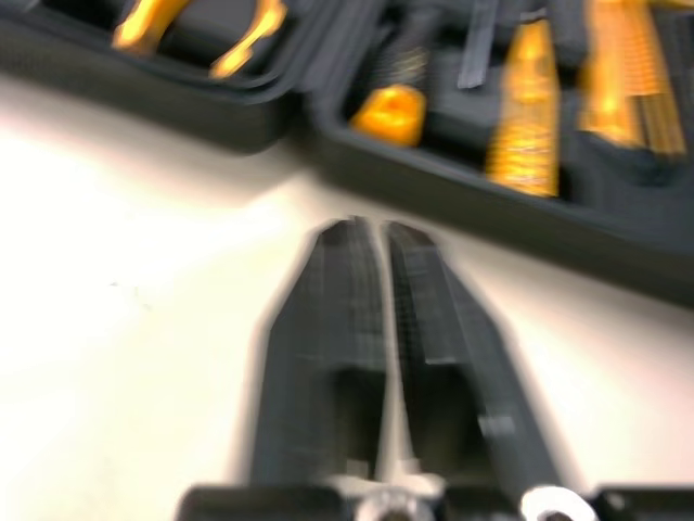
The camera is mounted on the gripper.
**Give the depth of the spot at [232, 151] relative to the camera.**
15.1cm

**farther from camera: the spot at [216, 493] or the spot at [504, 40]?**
the spot at [504, 40]

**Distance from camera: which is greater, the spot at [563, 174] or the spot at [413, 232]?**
the spot at [563, 174]

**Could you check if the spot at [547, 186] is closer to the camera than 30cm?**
yes

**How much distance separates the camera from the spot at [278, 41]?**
15.2cm

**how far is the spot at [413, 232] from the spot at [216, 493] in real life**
5.6cm

